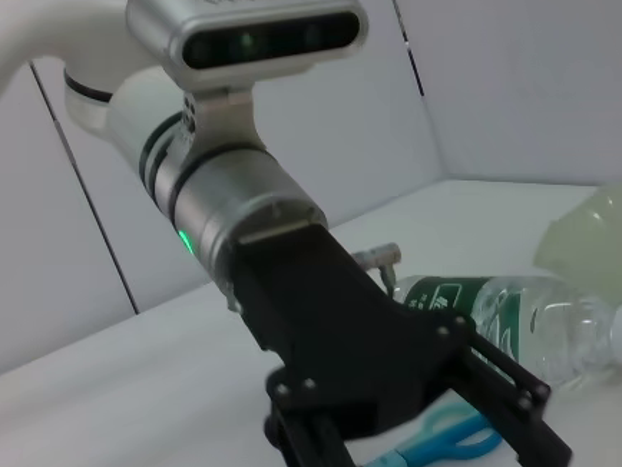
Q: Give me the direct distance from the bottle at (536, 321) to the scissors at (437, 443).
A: About 8.4 cm
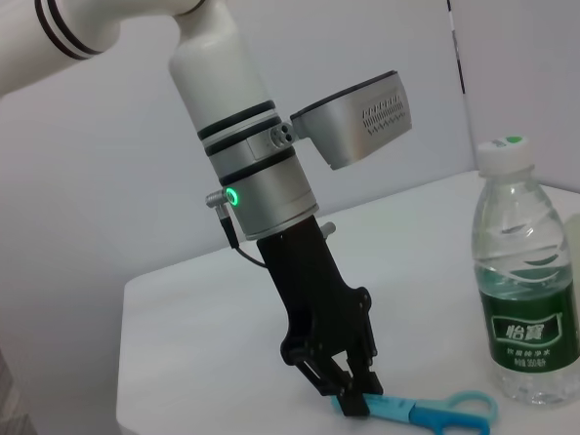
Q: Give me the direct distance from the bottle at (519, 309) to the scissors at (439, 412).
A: About 9.3 cm
